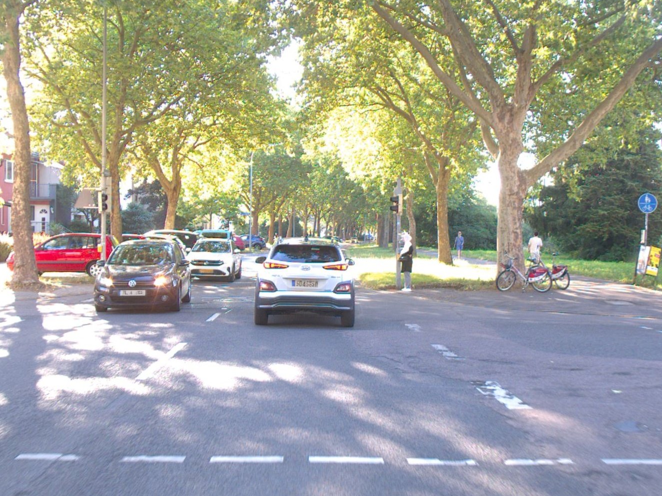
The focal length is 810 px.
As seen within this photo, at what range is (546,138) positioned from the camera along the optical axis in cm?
3484

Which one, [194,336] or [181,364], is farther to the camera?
[194,336]

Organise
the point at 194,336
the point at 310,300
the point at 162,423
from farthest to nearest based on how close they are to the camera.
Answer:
the point at 310,300 > the point at 194,336 > the point at 162,423

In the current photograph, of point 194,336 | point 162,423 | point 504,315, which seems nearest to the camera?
point 162,423

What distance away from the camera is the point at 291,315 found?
14.4 metres

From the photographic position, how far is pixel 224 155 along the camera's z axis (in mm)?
49309

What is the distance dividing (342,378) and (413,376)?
85 cm

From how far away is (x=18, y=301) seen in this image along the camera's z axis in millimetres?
20609

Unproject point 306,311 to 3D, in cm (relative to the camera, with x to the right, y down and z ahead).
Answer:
(-41, 103, 1378)

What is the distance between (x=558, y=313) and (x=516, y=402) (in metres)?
11.0

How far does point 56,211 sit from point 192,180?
1181 centimetres

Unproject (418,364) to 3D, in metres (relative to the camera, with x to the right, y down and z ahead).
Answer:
(1.10, 1.40, 10.20)

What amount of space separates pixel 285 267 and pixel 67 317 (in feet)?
16.3

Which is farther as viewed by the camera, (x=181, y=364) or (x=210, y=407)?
(x=181, y=364)

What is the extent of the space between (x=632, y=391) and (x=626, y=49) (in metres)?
18.5

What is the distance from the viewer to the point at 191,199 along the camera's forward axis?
165 feet

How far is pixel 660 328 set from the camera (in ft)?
50.9

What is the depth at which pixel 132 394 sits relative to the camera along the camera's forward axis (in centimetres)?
812

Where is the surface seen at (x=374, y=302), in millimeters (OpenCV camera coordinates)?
(1089, 1322, 20435)

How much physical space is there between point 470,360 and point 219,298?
38.1ft

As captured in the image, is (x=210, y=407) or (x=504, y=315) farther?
(x=504, y=315)

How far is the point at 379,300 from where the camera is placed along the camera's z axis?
70.5 feet

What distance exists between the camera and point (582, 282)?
2751 centimetres
